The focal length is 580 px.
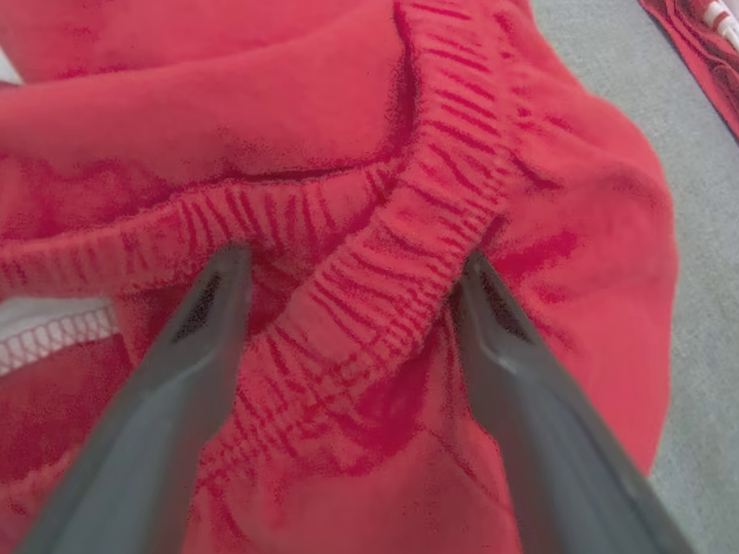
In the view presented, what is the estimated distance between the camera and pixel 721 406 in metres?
0.21

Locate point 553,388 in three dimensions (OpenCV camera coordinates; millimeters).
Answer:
(25, 15, 79)

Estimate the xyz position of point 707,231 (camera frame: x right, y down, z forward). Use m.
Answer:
(0.141, -0.019, 0.244)

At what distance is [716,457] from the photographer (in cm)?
20.3

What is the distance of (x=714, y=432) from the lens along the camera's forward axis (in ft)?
0.68

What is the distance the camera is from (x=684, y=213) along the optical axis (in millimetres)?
240

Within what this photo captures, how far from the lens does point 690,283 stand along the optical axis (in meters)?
0.23

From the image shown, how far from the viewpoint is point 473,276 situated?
0.331 ft

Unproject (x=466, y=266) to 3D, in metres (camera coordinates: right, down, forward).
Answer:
(0.017, -0.002, 0.102)

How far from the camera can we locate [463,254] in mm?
101

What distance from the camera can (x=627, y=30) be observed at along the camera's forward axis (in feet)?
0.92

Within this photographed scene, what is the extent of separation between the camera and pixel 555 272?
0.12m
